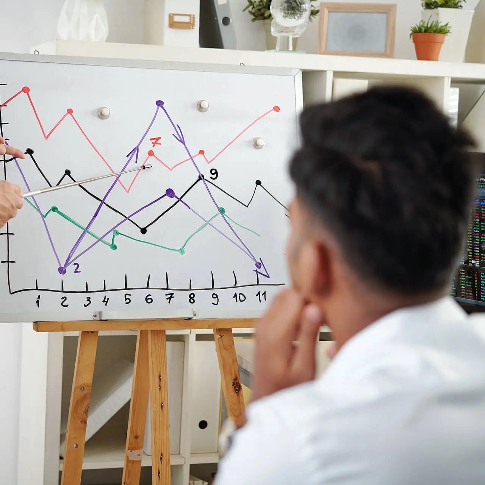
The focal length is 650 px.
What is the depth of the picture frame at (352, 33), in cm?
215.8
